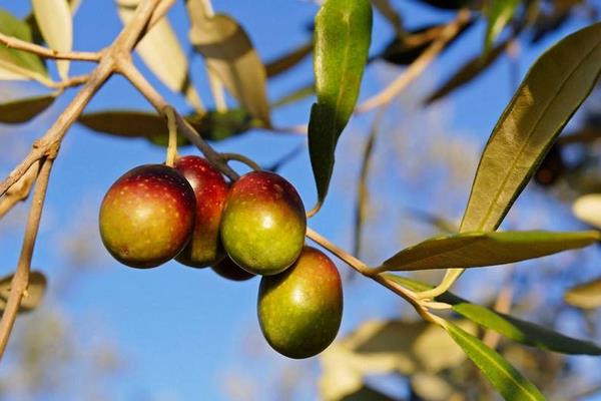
Before I do anything, I need to know how wide the olive with spots at pixel (x=302, y=306) is. I need it in cm. Digits only. 1.8
What is the length of the cluster of olives at its widest or tallest, whichever is longer (cm)? Digits only. 5.2
